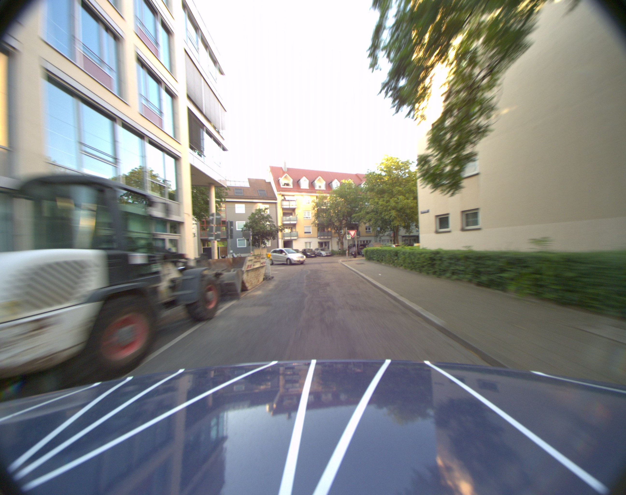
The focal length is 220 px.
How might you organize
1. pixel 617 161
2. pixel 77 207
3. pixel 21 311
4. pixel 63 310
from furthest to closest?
pixel 617 161, pixel 77 207, pixel 63 310, pixel 21 311

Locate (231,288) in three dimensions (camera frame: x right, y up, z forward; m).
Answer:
(-2.43, -1.12, 6.42)

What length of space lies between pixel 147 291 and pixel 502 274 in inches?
313

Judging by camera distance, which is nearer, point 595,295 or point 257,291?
point 595,295

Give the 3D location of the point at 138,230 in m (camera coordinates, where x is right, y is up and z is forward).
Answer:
(-2.85, 0.32, 3.58)

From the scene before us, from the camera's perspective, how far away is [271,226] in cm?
3414

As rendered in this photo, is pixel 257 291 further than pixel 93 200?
Yes

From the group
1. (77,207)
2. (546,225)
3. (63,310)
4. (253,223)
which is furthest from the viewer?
(253,223)

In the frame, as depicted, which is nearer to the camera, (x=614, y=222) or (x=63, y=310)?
(x=63, y=310)

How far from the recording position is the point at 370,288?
29.6 ft

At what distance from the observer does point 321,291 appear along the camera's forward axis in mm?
8505

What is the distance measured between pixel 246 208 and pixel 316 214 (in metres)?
11.9

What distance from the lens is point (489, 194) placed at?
10532 millimetres

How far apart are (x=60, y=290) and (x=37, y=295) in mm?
161

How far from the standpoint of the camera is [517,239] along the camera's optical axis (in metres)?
9.62

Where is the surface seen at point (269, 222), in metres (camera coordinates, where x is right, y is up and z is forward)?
(-7.09, 4.41, 34.65)

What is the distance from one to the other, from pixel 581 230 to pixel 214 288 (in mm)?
12353

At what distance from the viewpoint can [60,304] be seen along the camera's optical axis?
7.62 ft

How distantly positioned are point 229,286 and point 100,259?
3.74 m

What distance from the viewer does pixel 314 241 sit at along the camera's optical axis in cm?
4215

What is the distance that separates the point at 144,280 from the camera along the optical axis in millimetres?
3605

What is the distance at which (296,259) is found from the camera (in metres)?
19.7

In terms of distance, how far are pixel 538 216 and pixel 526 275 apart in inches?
237
